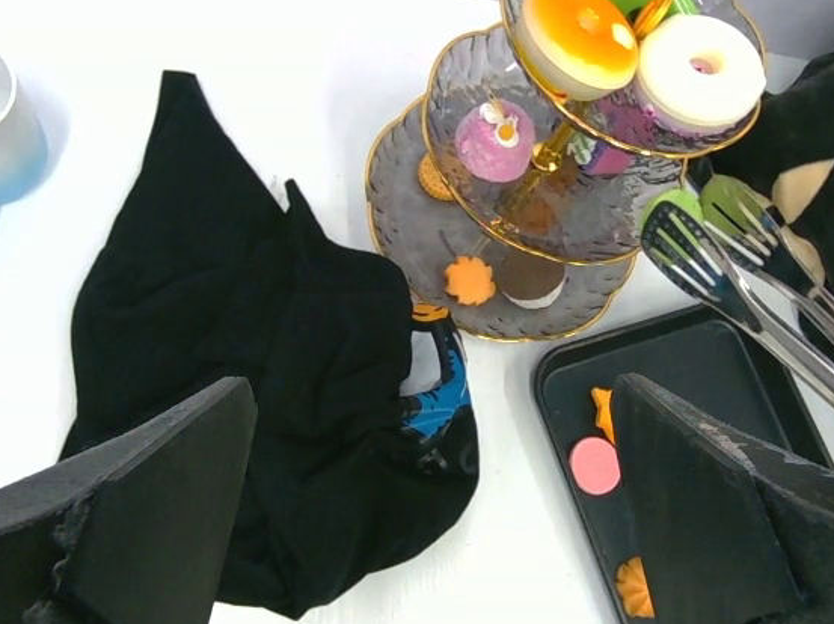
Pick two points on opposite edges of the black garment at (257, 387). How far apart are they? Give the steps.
Real span ≈ 30.3 cm
Edges: (106, 245), (425, 545)
Span in the image = √((425 − 106)² + (545 − 245)²) = 438 px
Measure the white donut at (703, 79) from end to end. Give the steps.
Real span ≈ 6.7 cm
Edges: (645, 37), (752, 108)
Span in the image = √((752 − 645)² + (108 − 37)²) = 128 px
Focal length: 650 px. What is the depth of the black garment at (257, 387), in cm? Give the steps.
Depth = focal length × real span / span in the image = 650 × 30.3 / 438 = 45.0 cm
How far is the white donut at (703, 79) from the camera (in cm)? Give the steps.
Depth = focal length × real span / span in the image = 650 × 6.7 / 128 = 34.0 cm
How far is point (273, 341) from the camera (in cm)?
42.0
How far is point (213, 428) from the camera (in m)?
0.12
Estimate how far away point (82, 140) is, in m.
0.50
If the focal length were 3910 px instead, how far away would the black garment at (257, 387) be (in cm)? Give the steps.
Depth = focal length × real span / span in the image = 3910 × 30.3 / 438 = 270.5 cm
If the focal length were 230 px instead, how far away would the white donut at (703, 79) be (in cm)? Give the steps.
Depth = focal length × real span / span in the image = 230 × 6.7 / 128 = 12.0 cm
